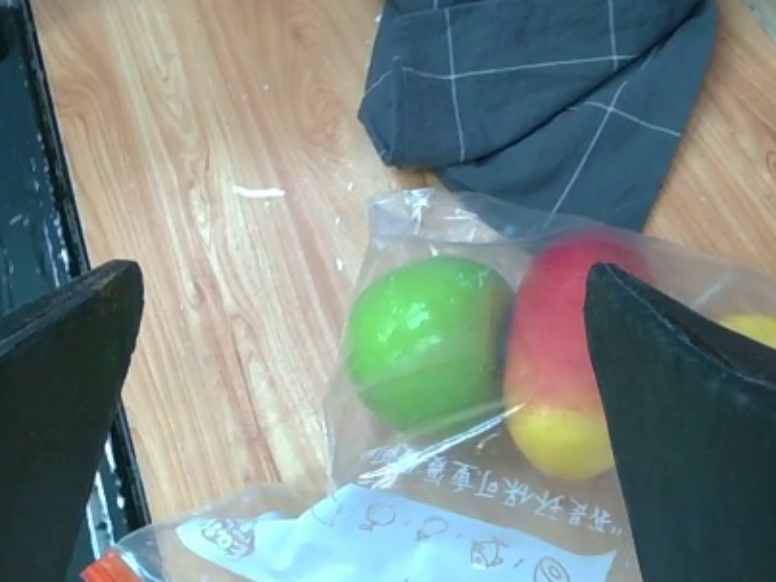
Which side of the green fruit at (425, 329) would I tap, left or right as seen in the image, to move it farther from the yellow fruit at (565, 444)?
right
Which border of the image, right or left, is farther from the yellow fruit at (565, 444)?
left
